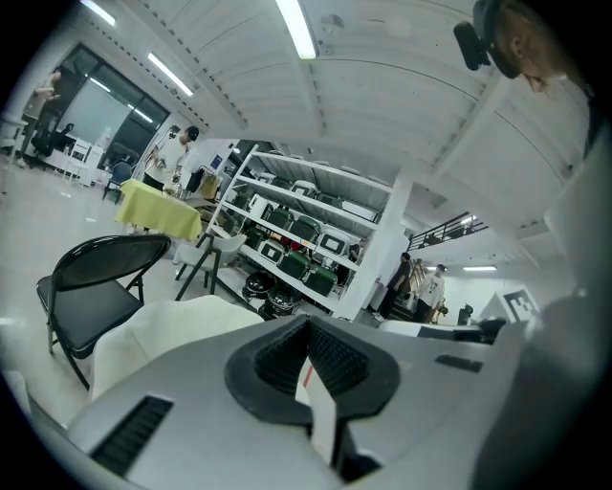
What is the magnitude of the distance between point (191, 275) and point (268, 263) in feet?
2.55

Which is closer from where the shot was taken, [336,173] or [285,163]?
[336,173]

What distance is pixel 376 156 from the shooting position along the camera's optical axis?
6.153 feet

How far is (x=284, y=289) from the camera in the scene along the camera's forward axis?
1659mm

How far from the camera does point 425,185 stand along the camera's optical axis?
177.3 cm

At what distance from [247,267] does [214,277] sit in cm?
116.2

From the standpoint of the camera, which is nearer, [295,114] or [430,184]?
[430,184]

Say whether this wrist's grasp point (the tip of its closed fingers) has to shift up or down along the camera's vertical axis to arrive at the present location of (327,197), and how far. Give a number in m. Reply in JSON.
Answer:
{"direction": "up", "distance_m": 0.611}

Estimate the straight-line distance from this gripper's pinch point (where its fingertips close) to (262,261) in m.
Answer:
1.52

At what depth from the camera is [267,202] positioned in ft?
5.71

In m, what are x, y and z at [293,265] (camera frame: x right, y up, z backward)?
(-0.119, -0.205, -1.519)

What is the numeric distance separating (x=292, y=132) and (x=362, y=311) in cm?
410.8

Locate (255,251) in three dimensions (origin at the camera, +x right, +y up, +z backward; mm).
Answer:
(-602, -61, -1743)

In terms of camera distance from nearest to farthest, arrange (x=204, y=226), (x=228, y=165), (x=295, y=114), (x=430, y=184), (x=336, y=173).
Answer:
(x=336, y=173) < (x=430, y=184) < (x=295, y=114) < (x=204, y=226) < (x=228, y=165)

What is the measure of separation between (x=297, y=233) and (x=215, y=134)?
438.1 cm

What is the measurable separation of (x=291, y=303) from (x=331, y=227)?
3.641 feet

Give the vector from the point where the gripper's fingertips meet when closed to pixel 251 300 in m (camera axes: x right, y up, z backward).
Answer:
(-0.589, -0.555, -1.391)

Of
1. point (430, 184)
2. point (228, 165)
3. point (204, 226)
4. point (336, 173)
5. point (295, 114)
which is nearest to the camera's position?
point (336, 173)

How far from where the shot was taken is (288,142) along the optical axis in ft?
7.88

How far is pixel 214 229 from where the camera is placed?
181.4 cm

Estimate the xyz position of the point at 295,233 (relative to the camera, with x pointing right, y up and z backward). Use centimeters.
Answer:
(-10.1, 13.4, -155.9)

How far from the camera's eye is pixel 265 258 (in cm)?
167.2

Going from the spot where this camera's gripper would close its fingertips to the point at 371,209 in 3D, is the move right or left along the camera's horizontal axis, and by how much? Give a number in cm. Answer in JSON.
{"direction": "right", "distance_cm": 94.9}

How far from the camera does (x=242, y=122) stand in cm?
260.1

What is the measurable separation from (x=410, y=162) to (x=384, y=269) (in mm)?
2652

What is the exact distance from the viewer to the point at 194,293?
1322 mm

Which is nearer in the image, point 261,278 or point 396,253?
point 261,278
